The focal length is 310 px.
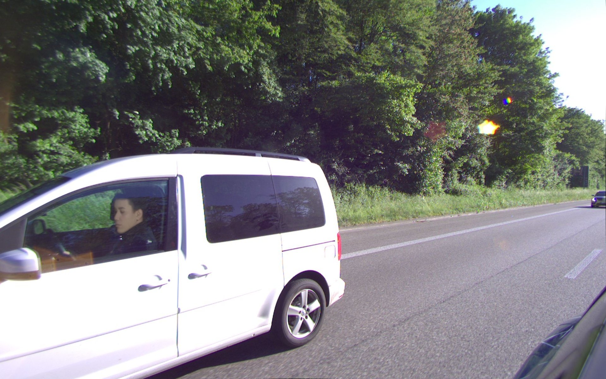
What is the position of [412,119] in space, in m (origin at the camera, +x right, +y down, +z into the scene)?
(5.68, -3.20, 15.68)

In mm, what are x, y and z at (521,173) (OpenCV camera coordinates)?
(26534, -1427, 37351)

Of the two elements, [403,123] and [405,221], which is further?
[403,123]

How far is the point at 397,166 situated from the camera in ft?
63.1

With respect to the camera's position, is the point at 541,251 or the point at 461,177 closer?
the point at 541,251

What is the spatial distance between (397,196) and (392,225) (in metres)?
6.77

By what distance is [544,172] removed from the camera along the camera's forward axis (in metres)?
44.0

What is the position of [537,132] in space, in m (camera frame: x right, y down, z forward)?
(24.90, -5.40, 32.76)

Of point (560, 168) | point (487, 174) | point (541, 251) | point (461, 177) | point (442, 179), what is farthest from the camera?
point (560, 168)

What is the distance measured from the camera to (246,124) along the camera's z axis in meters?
15.3

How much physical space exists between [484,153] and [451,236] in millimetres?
24184

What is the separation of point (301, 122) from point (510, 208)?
16.7 m

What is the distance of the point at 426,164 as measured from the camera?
67.8ft

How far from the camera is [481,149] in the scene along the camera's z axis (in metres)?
28.0

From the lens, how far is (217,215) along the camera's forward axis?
2.74m

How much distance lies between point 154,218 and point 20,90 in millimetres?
9947

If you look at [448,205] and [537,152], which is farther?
[537,152]

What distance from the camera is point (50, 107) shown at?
8878mm

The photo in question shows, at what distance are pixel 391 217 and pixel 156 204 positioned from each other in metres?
12.7

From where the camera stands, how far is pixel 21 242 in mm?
2480

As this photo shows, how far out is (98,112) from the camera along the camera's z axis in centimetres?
988

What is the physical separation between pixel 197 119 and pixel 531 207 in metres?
24.9

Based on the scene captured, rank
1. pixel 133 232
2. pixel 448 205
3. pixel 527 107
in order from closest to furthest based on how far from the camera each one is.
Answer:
pixel 133 232 → pixel 448 205 → pixel 527 107
